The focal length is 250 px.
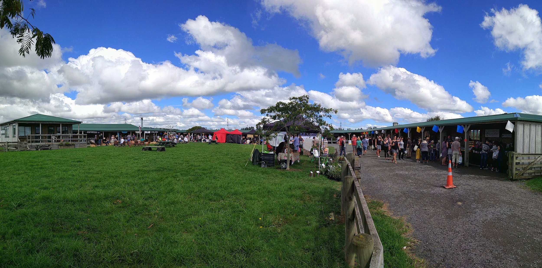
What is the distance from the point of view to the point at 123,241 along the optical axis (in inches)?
155

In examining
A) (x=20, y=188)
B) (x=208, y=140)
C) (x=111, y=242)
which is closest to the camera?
(x=111, y=242)

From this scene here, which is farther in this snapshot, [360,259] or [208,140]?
[208,140]

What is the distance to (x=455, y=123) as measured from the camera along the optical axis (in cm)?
1464

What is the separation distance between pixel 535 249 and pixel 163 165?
11.6 metres

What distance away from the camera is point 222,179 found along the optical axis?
8.41m

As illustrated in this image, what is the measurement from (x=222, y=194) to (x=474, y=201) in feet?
21.2

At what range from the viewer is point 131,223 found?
463 cm

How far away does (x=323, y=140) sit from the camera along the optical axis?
22406mm

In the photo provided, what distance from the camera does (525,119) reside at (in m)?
10.5

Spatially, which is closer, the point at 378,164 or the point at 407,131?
the point at 378,164

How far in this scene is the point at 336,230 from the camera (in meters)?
4.56

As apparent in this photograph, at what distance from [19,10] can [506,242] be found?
727cm

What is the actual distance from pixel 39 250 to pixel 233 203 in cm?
334

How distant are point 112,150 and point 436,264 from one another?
72.7ft

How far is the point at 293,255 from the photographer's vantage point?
3.68 meters

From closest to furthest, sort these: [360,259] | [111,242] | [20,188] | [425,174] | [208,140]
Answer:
[360,259] < [111,242] < [20,188] < [425,174] < [208,140]

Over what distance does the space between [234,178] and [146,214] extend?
12.4 feet

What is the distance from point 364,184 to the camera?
349 inches

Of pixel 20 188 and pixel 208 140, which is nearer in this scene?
pixel 20 188

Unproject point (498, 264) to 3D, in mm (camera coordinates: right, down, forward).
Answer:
(3211, 1843, 3527)

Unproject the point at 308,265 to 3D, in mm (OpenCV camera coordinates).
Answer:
(519, 1818, 3451)

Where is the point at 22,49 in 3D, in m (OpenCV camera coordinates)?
(-2.73, -0.93, 2.74)
